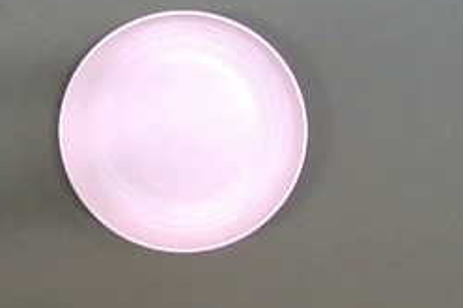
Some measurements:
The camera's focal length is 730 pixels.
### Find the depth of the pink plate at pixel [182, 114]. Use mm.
587 millimetres

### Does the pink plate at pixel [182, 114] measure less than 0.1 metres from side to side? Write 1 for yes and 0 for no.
0

